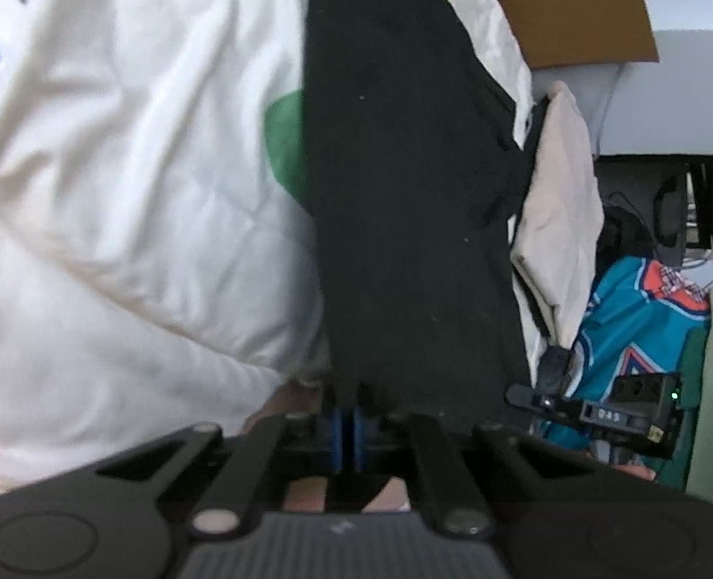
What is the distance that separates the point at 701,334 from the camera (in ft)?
1.546

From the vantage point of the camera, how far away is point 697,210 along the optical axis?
811 mm

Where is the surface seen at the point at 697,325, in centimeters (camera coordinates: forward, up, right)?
(48.7, -5.2, 51.5)

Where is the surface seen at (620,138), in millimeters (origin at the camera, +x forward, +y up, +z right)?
(583, 253, 445)

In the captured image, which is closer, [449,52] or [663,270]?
[449,52]

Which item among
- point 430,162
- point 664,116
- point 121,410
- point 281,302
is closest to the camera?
point 121,410

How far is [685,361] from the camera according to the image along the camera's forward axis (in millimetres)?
468

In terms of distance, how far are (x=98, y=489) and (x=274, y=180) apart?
0.168 metres

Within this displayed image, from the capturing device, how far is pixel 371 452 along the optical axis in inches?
3.58

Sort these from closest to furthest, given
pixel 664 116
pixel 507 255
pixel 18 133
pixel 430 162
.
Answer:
pixel 18 133, pixel 430 162, pixel 507 255, pixel 664 116

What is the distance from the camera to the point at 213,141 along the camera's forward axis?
0.169 metres

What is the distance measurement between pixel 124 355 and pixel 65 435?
37 millimetres

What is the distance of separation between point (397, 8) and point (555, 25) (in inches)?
13.68

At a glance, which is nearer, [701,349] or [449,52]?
[449,52]

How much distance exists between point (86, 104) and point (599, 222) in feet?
2.277

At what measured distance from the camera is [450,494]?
63 millimetres

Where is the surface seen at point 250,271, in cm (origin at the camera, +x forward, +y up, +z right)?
(18.8, 0.8, -4.8)

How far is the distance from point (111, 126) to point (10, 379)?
0.313ft

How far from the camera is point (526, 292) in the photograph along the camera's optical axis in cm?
48.1

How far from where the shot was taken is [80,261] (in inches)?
4.87

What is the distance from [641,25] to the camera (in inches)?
14.19

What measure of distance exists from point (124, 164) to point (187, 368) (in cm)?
8.4

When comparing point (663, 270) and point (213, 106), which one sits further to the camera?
point (663, 270)
